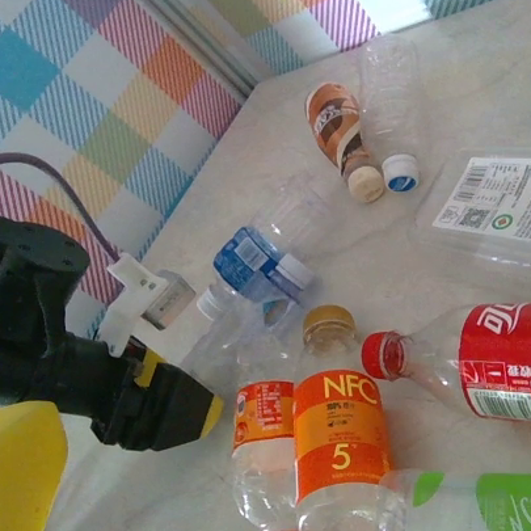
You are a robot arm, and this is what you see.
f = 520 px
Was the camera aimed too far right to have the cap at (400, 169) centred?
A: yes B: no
B

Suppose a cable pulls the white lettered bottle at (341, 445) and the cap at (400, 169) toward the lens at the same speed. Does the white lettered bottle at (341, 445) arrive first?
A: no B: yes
B

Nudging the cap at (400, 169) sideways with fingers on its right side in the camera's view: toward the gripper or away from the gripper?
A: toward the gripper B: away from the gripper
A

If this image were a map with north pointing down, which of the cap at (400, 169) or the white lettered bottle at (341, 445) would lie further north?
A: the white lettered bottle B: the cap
A

